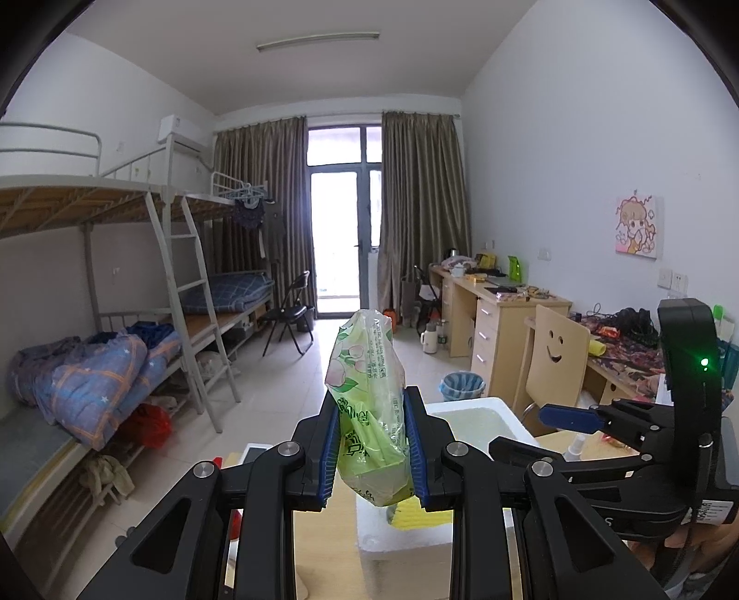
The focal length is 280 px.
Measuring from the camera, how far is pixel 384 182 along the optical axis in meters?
3.206

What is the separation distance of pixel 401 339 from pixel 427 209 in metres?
1.633

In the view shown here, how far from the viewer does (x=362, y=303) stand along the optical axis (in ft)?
12.368

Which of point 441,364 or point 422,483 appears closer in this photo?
point 422,483

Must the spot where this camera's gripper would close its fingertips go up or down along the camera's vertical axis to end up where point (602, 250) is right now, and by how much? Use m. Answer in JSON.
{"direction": "up", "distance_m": 0.431}

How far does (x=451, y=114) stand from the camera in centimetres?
295.5

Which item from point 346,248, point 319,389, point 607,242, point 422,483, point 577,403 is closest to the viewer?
point 422,483

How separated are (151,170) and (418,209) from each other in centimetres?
313.5

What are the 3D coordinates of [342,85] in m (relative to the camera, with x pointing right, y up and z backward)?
(-0.358, 2.949, -2.625)

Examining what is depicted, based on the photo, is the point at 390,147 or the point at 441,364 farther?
the point at 390,147

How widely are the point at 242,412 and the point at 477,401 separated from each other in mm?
1794

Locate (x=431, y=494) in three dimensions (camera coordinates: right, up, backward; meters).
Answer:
(0.016, -0.046, -0.065)

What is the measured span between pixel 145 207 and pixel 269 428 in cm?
176.2

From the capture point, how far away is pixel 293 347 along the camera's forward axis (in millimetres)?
2855

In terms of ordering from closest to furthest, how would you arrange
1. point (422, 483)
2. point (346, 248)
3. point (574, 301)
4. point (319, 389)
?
1. point (422, 483)
2. point (574, 301)
3. point (319, 389)
4. point (346, 248)

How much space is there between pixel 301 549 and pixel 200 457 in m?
1.400

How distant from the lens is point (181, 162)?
7.904 feet

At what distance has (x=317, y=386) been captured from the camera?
2111mm

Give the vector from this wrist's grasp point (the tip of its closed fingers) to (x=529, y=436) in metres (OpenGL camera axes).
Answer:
(0.157, -0.080, -0.105)

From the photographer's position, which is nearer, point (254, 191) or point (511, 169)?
point (511, 169)

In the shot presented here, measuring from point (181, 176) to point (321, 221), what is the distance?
1924 mm

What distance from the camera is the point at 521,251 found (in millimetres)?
2144

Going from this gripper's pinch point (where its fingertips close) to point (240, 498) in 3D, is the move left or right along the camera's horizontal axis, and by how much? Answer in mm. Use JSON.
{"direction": "left", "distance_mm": 37}

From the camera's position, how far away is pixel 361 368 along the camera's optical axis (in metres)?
0.110

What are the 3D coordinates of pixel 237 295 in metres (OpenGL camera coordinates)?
(-1.419, 0.280, -2.776)

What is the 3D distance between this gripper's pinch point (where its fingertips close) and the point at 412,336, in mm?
3020

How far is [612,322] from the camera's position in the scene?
96.7 cm
